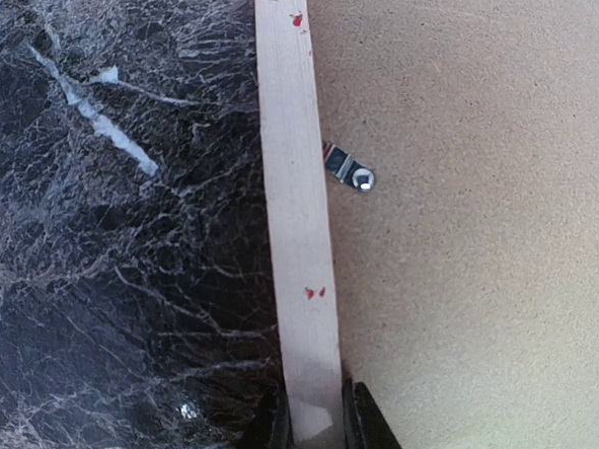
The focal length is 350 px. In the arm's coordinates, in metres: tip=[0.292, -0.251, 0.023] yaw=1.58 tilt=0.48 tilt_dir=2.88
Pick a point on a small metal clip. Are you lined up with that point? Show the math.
Small metal clip: at (351, 172)
Going straight down, the gripper lands at: (315, 391)
Offset right in the image ≈ 0.014 m
Offset up in the image ≈ 0.067 m
Image right, in the arm's axes = (cos(yaw), sin(yaw)) = (cos(1.58), sin(1.58)) = (-0.009, 1.000)
Image up, in the arm's axes = (-sin(yaw), cos(yaw)) = (-1.000, -0.009)
Move = offset right × image right + offset up × image up = 0.014 × (-0.009, 1.000) + 0.067 × (-1.000, -0.009) = (-0.067, 0.013) m
New position = tip + move = (0.292, -0.251) + (-0.067, 0.013) = (0.225, -0.238) m
Distance to move = √((-0.067)² + 0.013²) = 0.068 m
Lined up (within 0.02 m)? 0.068 ≥ 0.02, so no
